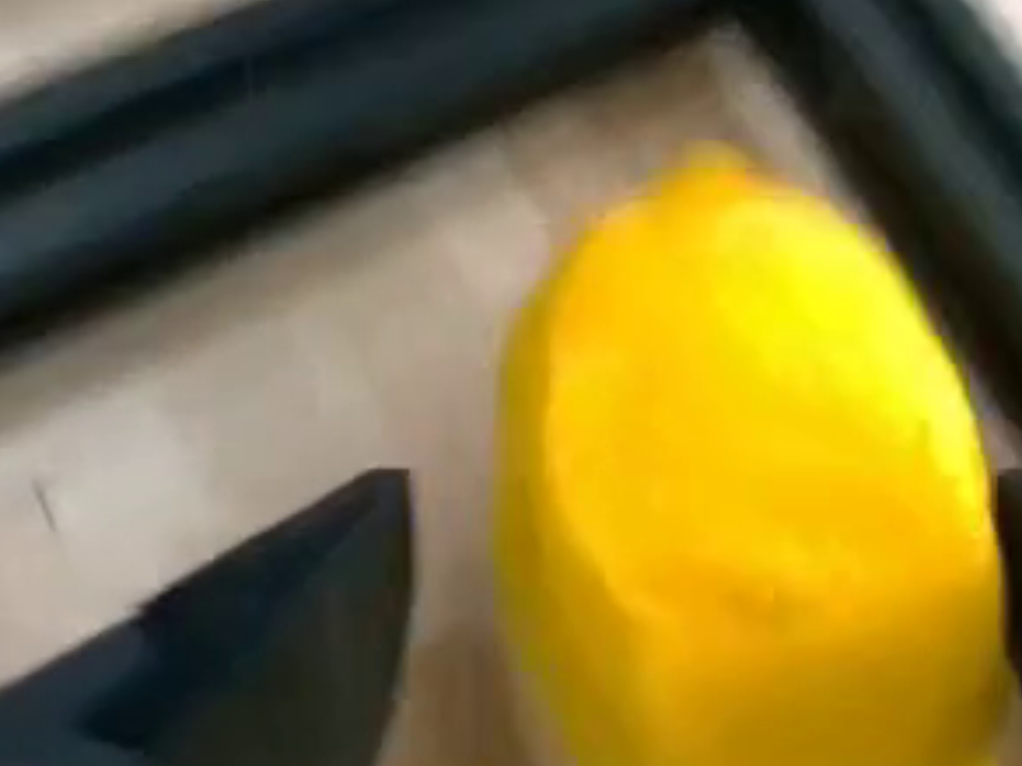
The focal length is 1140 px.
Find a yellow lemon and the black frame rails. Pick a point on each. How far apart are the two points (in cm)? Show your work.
Yellow lemon: at (754, 533), depth ≈ 8.6 cm
Black frame rails: at (292, 78), depth ≈ 12.6 cm
Gap across the image ≈ 6.3 cm
Depth gap = 12.6 − 8.6 = 4.0 cm
Distance = √(gap across the image² + depth gap²) = √(6.3² + 4.0²) = 7.5 cm
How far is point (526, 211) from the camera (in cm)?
14.0
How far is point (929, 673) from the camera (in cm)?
8.8
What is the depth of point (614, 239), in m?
0.096
